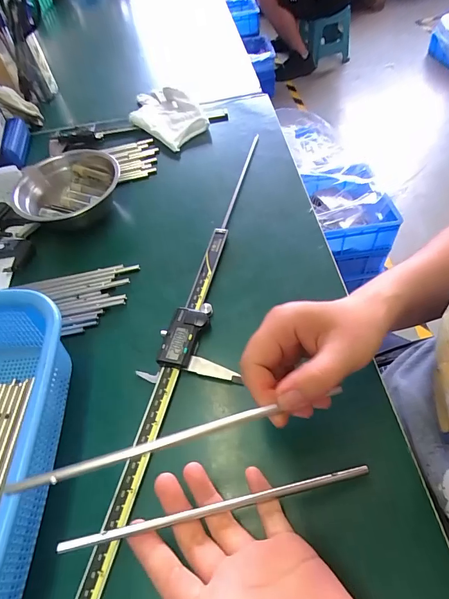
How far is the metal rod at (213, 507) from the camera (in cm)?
23.2
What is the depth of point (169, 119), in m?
0.572
